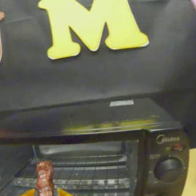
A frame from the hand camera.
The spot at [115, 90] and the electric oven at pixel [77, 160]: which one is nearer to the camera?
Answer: the electric oven at pixel [77, 160]
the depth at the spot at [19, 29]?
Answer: 0.614 m
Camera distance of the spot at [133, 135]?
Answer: 0.242 m
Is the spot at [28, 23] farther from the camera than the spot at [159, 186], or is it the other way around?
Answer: the spot at [28, 23]
